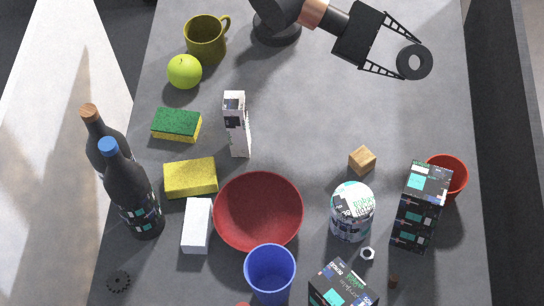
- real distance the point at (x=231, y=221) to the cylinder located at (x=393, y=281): 1 foot
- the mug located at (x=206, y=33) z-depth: 5 feet
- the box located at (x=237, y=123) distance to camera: 4 feet
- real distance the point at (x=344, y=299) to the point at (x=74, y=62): 3 feet
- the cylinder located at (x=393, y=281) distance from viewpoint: 4 feet
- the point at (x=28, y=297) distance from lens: 5 feet
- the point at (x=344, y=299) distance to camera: 3 feet
